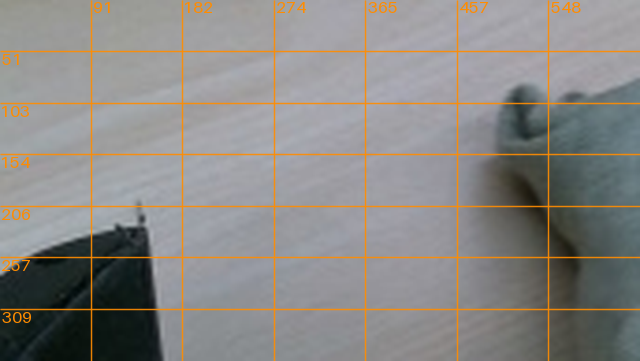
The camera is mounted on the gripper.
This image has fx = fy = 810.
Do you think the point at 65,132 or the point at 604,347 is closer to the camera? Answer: The point at 604,347.
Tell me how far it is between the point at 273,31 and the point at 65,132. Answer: 1.8 inches.
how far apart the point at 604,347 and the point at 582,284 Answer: 0.7 inches.
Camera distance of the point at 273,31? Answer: 7.2 inches.
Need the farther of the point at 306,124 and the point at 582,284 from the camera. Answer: The point at 306,124.
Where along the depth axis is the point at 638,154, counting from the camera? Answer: 5.3 inches.
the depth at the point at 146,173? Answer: 6.7 inches.
